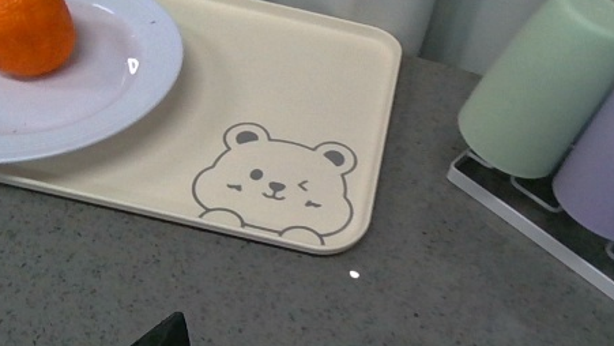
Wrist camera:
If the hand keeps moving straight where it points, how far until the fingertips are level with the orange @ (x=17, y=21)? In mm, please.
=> 318 millimeters
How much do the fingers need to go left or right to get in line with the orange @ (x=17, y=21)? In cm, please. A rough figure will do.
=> left by 25 centimeters
